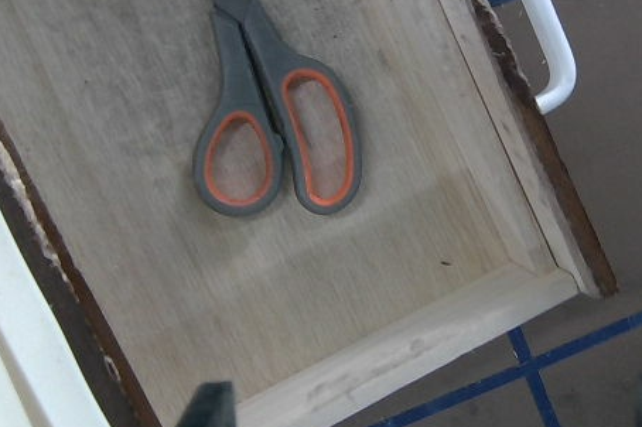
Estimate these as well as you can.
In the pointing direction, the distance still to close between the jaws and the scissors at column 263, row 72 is 0.143 meters.
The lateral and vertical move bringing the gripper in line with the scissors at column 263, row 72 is 0.066 meters left and 0.081 meters up.
